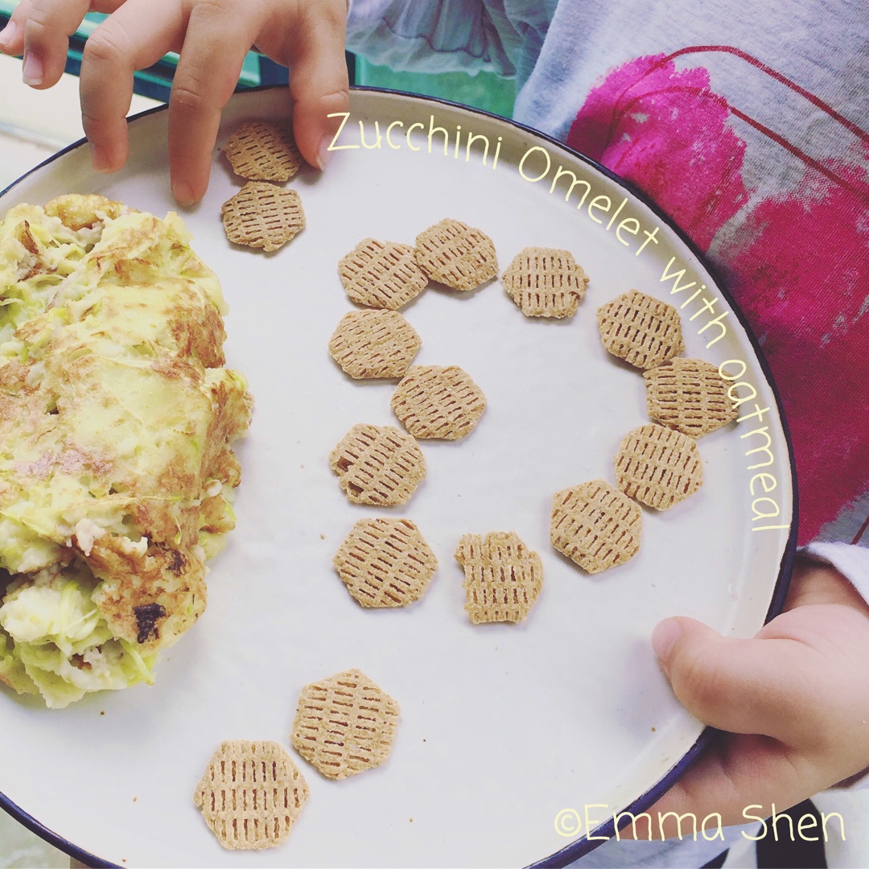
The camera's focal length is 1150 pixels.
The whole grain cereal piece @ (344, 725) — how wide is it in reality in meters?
0.023
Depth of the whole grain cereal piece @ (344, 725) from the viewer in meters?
0.250
